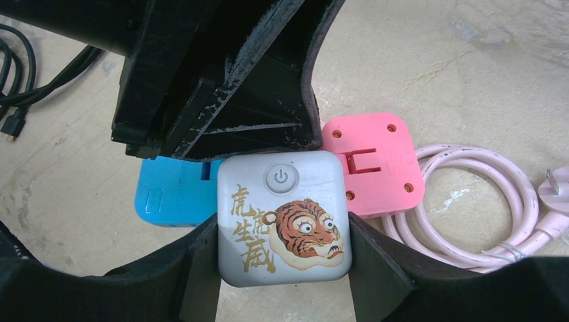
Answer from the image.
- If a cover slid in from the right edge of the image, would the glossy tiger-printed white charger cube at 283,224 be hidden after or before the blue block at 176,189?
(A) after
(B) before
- B
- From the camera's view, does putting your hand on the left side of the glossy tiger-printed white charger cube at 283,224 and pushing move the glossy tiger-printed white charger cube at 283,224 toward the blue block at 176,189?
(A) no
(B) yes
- A
